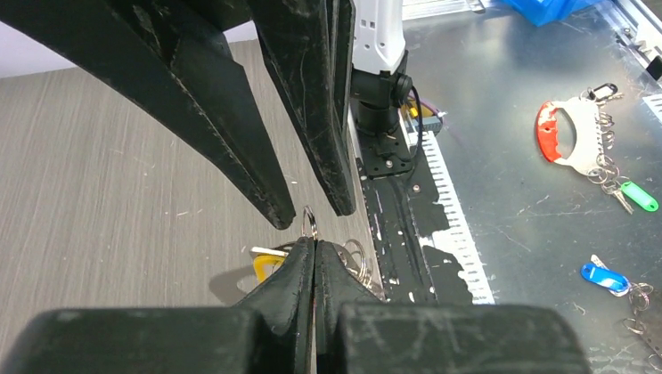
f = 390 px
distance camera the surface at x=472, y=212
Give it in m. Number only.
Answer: 0.532
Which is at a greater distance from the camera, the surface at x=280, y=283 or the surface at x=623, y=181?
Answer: surface at x=623, y=181
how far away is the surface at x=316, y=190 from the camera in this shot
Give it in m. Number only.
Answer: 0.568
